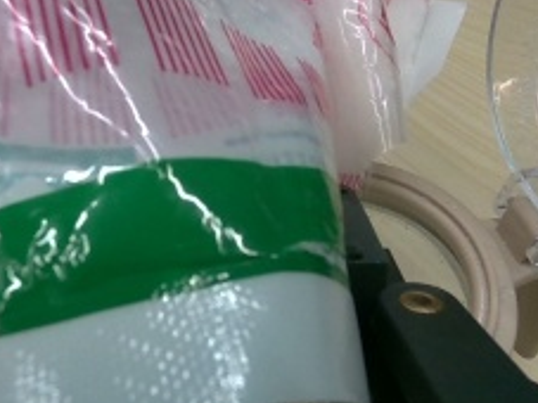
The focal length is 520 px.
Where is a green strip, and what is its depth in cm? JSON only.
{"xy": [178, 226], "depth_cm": 6.3}
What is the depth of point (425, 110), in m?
0.306
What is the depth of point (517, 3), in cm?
11.9
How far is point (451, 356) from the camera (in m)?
0.064
